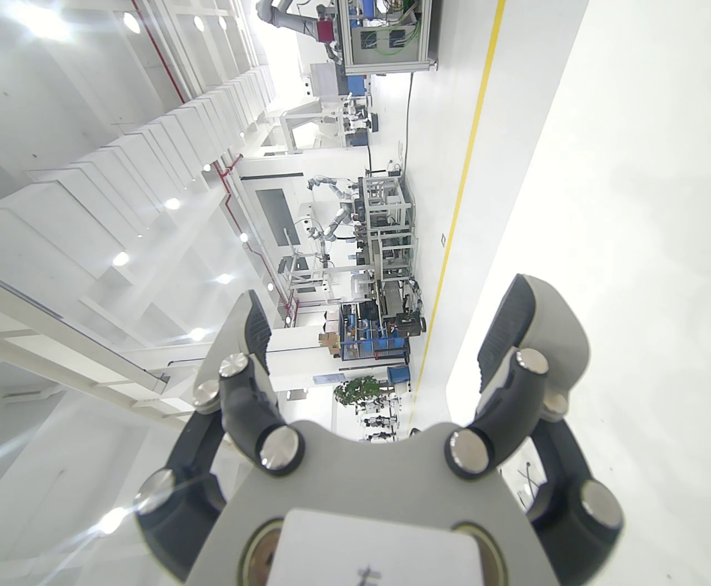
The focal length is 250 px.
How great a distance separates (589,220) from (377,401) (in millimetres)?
7185

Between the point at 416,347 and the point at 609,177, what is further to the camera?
the point at 416,347

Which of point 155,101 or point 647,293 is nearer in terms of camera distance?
point 647,293

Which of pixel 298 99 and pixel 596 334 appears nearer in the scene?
pixel 596 334

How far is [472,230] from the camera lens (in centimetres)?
215.5

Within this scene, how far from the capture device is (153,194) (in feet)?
11.768

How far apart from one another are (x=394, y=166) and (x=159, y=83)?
427.8 centimetres

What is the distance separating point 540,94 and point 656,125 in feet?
4.939

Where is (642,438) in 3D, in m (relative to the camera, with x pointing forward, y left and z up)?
(0.204, -0.221, -0.137)

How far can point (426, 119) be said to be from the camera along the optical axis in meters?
3.090

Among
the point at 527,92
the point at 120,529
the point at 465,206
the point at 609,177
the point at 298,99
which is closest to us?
the point at 609,177

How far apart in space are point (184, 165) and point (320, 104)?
346.2 centimetres

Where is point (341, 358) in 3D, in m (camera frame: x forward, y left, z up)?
(5.682, 0.809, -1.930)

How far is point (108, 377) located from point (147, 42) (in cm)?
577.6

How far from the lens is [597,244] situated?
23.1cm

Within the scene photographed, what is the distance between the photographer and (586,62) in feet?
0.734

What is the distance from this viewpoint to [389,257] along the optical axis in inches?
190.56

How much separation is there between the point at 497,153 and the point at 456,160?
0.720 m

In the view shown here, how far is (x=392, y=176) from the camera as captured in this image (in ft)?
15.556

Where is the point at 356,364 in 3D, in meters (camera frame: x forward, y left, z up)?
(5.777, 0.471, -2.106)

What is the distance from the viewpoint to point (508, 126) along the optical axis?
1.542 m

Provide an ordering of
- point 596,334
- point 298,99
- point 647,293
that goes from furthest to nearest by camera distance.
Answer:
point 298,99, point 596,334, point 647,293

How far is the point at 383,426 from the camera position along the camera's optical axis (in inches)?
265.11
